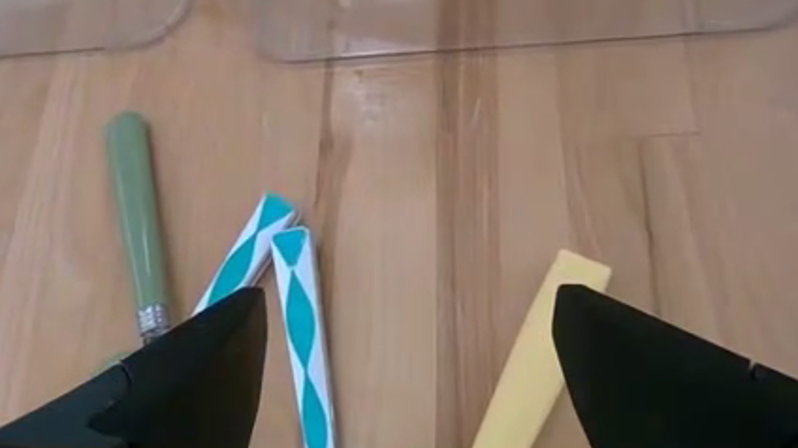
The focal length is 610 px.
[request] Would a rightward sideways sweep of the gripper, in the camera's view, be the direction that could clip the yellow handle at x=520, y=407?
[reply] Yes.
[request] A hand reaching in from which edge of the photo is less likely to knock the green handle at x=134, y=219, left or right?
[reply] Right.
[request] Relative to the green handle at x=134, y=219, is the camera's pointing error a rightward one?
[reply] Yes.
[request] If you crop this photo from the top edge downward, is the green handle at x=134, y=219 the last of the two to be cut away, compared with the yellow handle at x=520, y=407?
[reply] No.
